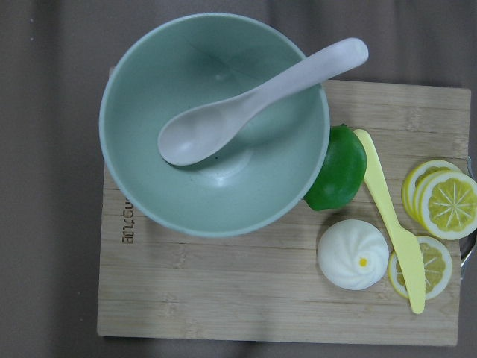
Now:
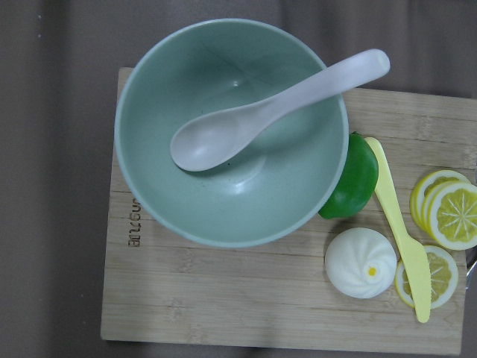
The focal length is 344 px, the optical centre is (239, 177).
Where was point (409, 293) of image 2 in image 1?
[403, 284]
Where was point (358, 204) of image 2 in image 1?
[347, 195]
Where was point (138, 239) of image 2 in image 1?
[131, 236]
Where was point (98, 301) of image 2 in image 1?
[94, 298]
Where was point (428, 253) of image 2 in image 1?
[421, 243]
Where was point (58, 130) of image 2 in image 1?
[52, 131]
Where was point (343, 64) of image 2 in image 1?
[321, 54]
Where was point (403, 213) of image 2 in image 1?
[395, 204]
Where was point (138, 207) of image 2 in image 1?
[130, 204]
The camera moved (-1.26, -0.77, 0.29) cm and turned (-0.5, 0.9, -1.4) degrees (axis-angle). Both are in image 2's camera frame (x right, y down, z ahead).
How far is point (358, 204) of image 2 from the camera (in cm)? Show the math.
Same point in image 1: (347, 195)
Lens distortion: small
Corrected for the turn = (347, 195) rotated by (0.5, -0.9, 1.4) degrees = (341, 194)
Parallax in x = 341 − 358 = -17 px
Pixels from centre = 341 − 239 = 102 px
Depth = (focal length × move right − pixels from centre × move ahead) ÷ parallax = (344 × (-1.26) − 102 × 0.29) ÷ (-17) = (-433.44 − 29.58) ÷ (-17) = -463.02 ÷ (-17) = 27.2 cm
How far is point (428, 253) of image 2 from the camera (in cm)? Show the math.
Same point in image 1: (421, 243)
Lens distortion: small
Corrected for the turn = (421, 243) rotated by (0.5, -0.9, 1.4) degrees = (412, 244)
Parallax in x = 412 − 428 = -16 px
Pixels from centre = 412 − 239 = 173 px
Depth = (focal length × move right − pixels from centre × move ahead) ÷ parallax = (344 × (-1.26) − 173 × 0.29) ÷ (-16) = (-433.44 − 50.17) ÷ (-16) = -483.61 ÷ (-16) = 30.2 cm
